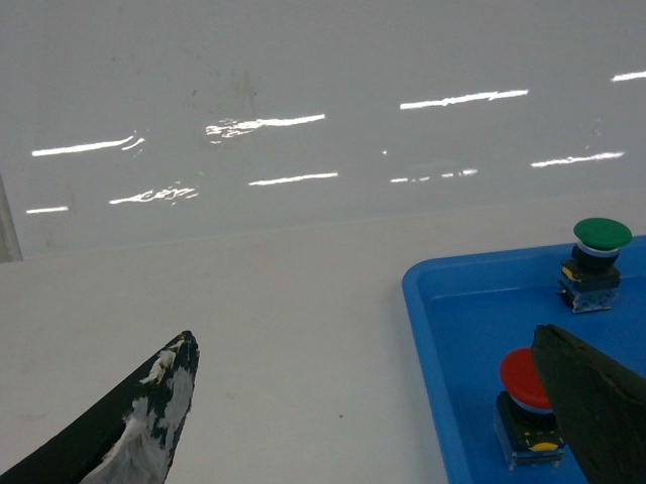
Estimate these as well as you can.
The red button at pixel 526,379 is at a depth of 21.4 centimeters.
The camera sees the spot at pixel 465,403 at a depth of 29.0 centimeters.
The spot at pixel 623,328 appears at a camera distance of 32.5 centimeters.
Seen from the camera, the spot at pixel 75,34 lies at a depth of 48.9 centimeters.
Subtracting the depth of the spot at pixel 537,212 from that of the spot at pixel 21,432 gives -16.9 centimeters.
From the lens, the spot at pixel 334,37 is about 48.2 centimeters away.
